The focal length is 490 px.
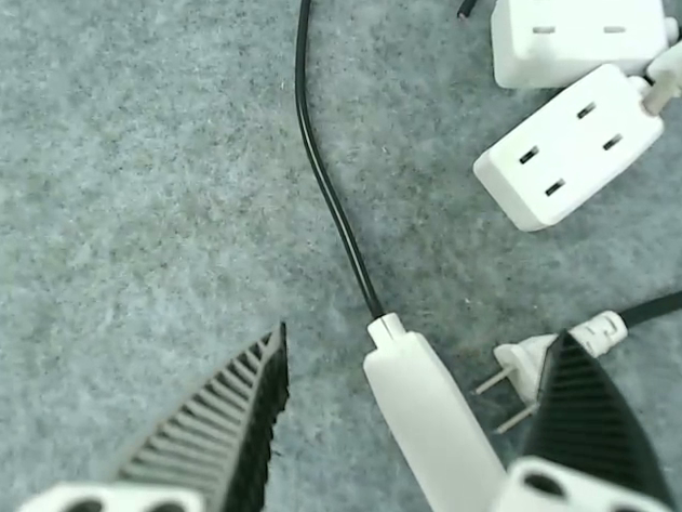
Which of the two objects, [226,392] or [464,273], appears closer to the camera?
[226,392]

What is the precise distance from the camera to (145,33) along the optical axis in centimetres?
17.5

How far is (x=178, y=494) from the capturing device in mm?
73

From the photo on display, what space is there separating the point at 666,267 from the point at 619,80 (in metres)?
0.060

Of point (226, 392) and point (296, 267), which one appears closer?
point (226, 392)

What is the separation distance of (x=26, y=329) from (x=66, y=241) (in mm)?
31

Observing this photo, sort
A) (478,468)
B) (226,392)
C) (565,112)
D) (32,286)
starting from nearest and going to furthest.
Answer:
1. (226,392)
2. (478,468)
3. (565,112)
4. (32,286)

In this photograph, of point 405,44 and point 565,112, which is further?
point 405,44

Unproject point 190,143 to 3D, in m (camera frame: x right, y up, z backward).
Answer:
(-0.052, 0.039, -0.168)

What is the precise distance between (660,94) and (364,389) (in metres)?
0.122

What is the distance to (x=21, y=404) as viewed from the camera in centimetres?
15.7

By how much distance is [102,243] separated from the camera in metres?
0.164

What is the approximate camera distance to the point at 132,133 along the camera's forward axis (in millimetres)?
169

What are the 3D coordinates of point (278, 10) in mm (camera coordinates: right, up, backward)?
(-22, 87, -174)

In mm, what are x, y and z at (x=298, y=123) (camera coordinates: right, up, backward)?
(-14, 45, -167)

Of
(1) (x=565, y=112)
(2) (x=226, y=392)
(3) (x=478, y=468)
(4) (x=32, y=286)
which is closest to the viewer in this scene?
(2) (x=226, y=392)

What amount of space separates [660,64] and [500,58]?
45mm

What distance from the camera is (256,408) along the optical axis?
9.4cm

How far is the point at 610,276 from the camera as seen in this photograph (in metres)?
0.154

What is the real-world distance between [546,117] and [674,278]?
0.067 metres

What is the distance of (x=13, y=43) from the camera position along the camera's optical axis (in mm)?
177

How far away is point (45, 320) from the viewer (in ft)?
0.528

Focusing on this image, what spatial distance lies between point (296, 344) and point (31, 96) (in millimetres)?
129
